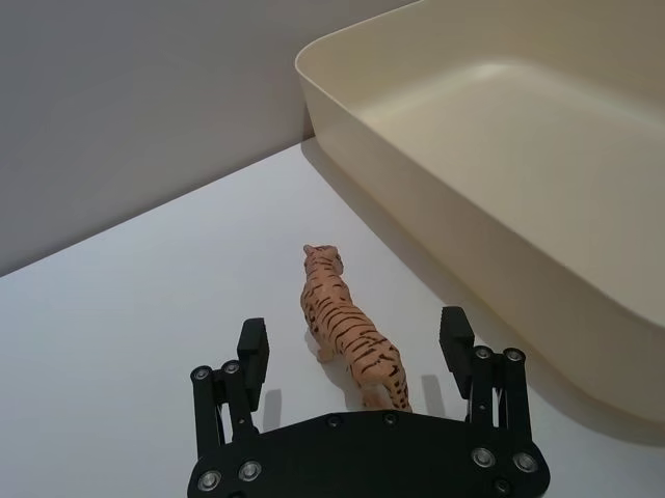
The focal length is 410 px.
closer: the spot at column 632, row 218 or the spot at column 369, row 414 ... The spot at column 369, row 414
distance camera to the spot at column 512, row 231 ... 0.165 m
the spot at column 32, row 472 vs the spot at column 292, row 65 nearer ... The spot at column 32, row 472
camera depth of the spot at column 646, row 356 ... 0.144 m
